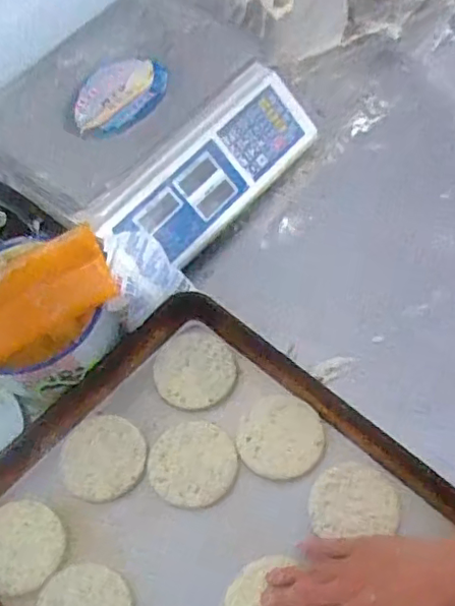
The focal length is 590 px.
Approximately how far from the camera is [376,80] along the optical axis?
3.048 ft

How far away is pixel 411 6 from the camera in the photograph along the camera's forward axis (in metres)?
1.017

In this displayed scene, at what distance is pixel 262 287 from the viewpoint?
29.39 inches

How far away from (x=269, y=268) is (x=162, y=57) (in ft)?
1.158

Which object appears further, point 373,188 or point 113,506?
point 373,188

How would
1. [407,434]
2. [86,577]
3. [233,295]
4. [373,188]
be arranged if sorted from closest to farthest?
1. [86,577]
2. [407,434]
3. [233,295]
4. [373,188]

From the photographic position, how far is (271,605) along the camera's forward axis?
535 mm

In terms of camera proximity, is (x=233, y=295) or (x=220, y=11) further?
(x=220, y=11)

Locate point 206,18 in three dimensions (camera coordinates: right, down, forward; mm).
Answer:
(-25, -364, 826)

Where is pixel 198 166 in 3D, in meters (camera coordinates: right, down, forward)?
(-0.034, -0.166, 0.767)

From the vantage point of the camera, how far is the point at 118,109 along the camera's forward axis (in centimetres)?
79.7

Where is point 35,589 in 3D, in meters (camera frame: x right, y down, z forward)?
(-0.195, 0.290, 0.584)

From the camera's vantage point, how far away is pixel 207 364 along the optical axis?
694 mm

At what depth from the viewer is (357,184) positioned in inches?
32.60

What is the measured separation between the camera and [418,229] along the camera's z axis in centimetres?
78.2

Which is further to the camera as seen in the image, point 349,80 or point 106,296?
point 349,80

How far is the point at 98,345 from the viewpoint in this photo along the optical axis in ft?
2.190

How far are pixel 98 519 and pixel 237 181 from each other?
450mm

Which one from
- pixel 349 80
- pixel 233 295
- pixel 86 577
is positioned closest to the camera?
pixel 86 577

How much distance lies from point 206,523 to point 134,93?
0.543m

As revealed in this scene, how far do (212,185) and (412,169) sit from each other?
0.287m

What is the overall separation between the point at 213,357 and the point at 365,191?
321 mm

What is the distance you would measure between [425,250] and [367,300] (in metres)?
0.107
